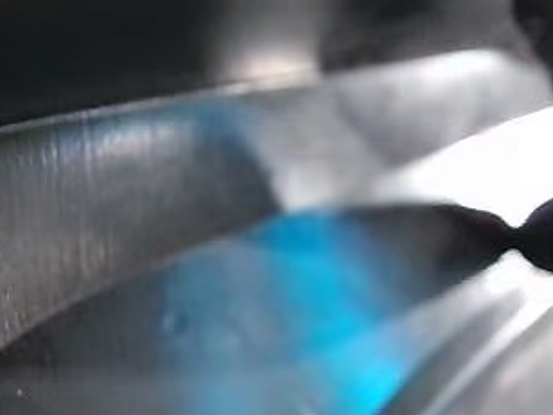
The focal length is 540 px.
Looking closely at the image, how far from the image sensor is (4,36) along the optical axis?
0.08 metres

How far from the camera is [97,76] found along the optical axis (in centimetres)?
9.6

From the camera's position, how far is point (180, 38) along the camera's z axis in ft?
0.31

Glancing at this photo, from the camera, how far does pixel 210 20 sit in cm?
9.3

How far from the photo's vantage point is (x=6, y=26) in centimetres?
8.3

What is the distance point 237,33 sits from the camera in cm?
9.6
